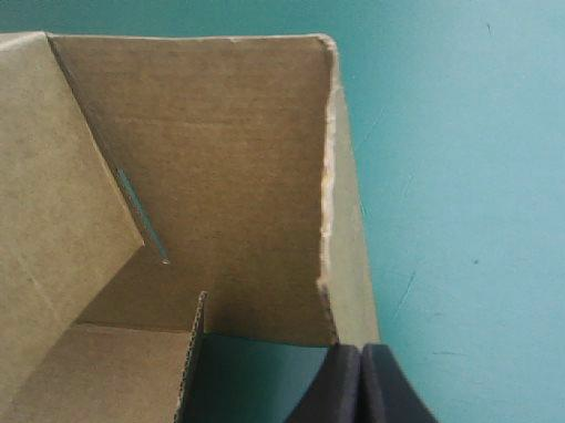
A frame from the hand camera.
Operator: Determine the vertical component, in the gripper camera image, of the box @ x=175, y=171's offset from the gripper's pointing line. [centimetres] Round it.
Robot: Nudge it 2cm up.
Operator: From the fingertips, how far forward (along the gripper axis) is the box, in centimetres? Round it.
Robot: 11cm more.
Operator: how far left or right do the fingers have to go to be in line with the box
[centimetres] Round it.
Robot: Looks like 7cm to the left.
